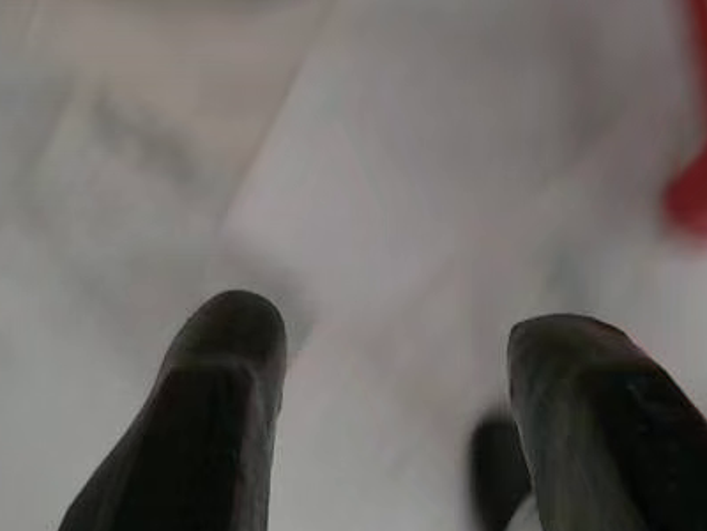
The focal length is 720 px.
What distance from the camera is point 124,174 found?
68.8 cm

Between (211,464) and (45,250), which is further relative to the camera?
(45,250)

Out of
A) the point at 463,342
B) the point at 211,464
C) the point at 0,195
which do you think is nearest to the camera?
the point at 211,464

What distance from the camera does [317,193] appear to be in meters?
0.664

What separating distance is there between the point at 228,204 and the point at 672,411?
62.2cm

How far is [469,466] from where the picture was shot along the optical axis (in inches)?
24.72

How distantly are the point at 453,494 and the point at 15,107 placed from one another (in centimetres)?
58.5

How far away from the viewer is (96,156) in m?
0.699

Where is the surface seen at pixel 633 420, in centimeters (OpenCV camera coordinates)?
(2.7, 1.5, 6.8)

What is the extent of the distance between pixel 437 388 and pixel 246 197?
247mm

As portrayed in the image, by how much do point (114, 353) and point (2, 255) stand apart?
0.162 meters

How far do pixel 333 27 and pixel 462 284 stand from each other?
0.912ft

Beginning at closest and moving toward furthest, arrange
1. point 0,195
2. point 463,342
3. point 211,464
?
point 211,464 < point 463,342 < point 0,195

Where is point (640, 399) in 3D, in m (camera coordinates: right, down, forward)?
(0.028, 0.013, 0.071)

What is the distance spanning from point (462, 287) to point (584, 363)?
1.868 ft

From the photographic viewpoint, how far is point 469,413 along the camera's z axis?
0.632 metres

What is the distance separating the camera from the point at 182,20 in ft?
2.377

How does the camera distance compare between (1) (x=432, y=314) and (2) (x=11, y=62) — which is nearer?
(1) (x=432, y=314)

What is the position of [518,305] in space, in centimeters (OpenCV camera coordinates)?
(14.6, 3.5, 64.0)

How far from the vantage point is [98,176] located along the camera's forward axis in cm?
69.3

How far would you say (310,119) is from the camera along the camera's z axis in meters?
0.678

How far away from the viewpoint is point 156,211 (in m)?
0.675
